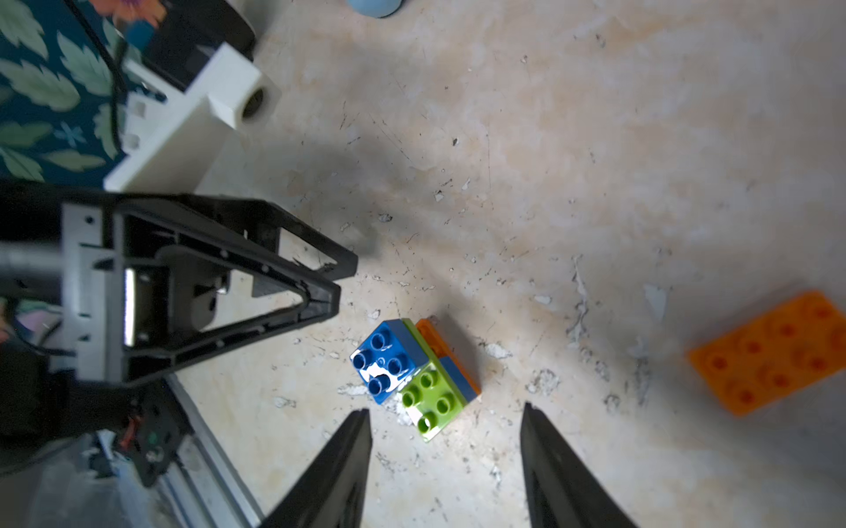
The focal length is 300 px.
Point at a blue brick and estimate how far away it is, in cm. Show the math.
Location: (389, 358)
Endpoints: (368, 336), (405, 381)
Apparent size = √((405 − 368)² + (381 − 336)²) = 58 px
Real size ≈ 3.0 cm
Depth = focal length × real size / apparent size = 300 × 3.0 / 58 = 15.5 cm
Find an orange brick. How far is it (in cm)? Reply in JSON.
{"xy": [782, 350], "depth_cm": 14.0}
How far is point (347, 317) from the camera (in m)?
0.256
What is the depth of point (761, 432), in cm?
14.5
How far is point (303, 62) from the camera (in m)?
0.342
